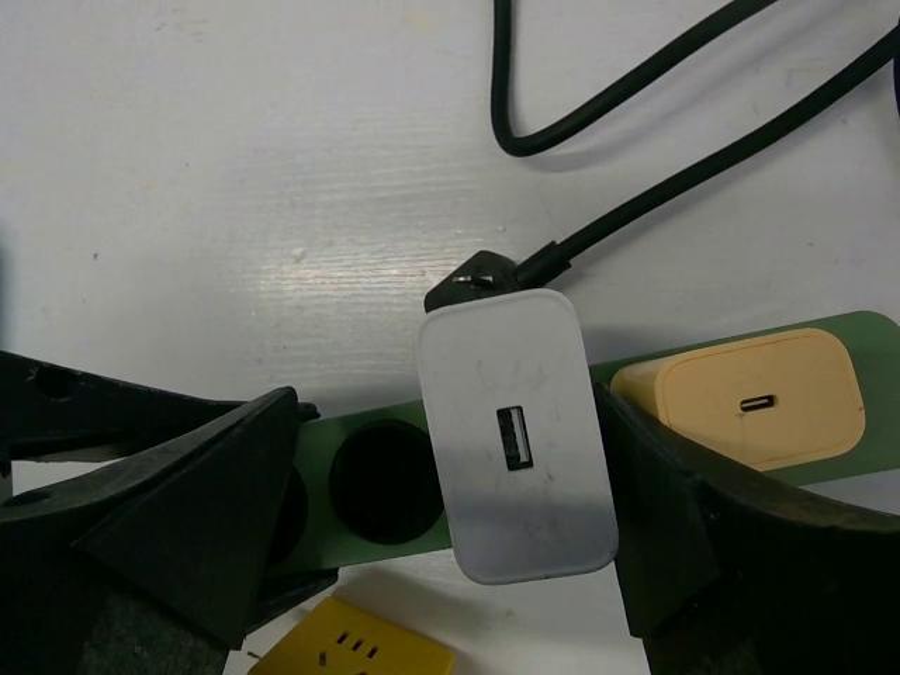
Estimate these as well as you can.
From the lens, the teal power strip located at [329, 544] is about six inches away.
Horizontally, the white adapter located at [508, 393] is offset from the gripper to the right.
